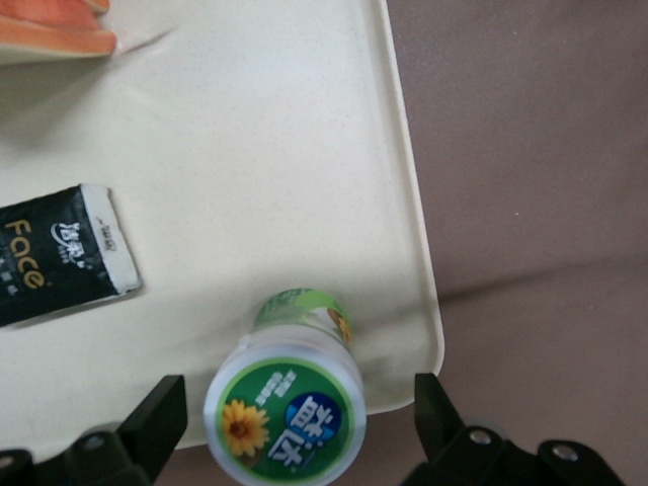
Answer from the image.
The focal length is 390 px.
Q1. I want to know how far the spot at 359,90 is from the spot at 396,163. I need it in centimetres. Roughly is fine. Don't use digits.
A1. four centimetres

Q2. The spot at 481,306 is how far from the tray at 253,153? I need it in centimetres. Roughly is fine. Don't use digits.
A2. fourteen centimetres

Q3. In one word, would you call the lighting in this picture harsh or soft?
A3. Soft

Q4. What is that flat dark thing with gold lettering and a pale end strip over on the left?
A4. A small black packet

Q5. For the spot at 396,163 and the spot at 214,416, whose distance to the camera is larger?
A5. the spot at 396,163

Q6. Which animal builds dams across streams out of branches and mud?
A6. The beaver

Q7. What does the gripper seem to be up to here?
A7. It seems to be picking up or placing a small bottle at the tray's edge.

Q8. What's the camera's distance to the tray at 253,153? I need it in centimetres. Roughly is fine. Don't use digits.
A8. twenty centimetres

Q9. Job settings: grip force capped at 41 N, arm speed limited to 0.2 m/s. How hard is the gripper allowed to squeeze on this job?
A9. Up to 41 N

